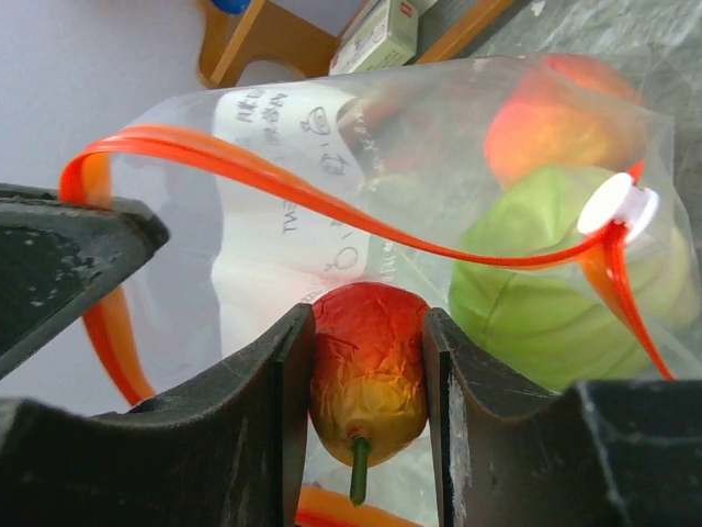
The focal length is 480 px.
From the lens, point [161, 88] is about 22 inches away.
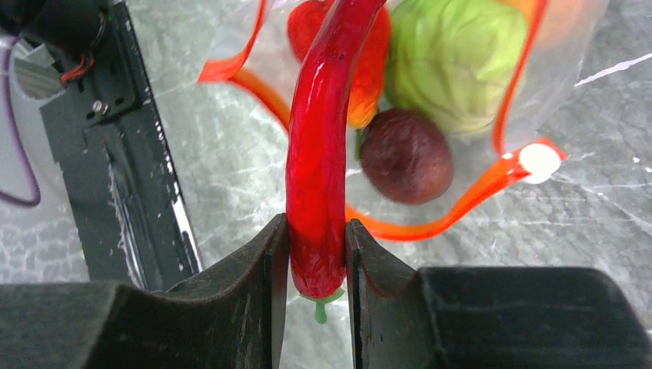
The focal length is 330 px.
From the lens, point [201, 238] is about 12 inches away.
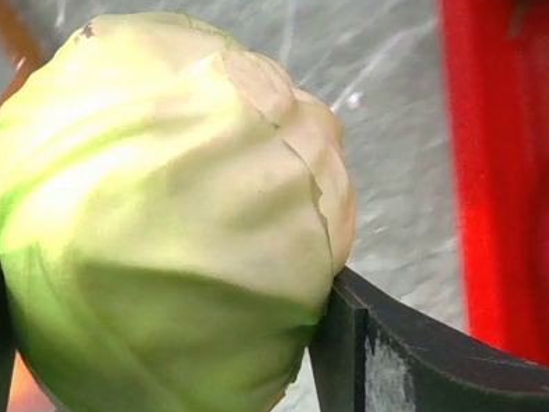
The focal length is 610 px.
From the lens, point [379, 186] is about 14 inches away.
